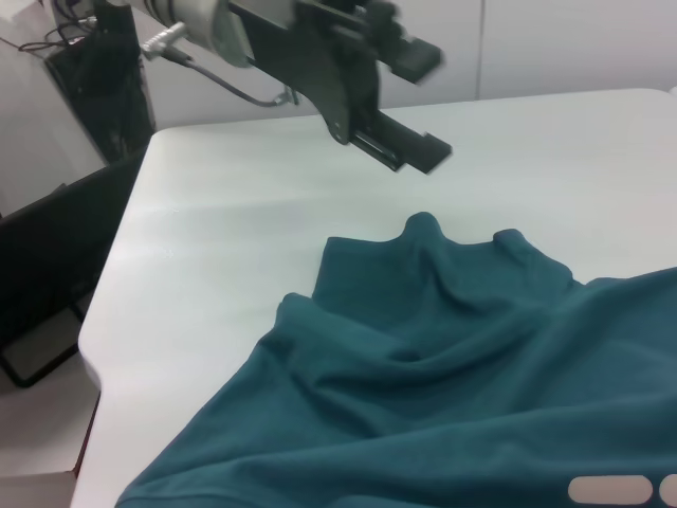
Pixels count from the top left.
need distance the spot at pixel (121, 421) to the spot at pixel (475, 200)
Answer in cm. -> 32.3 cm
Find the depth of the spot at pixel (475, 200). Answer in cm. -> 52.4 cm
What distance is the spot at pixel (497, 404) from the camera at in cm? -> 30.7 cm
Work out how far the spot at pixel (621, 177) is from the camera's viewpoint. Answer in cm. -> 55.1 cm
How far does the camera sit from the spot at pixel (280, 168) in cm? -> 60.5 cm
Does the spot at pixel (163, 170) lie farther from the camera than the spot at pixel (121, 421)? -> yes
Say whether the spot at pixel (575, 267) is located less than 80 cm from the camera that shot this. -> yes
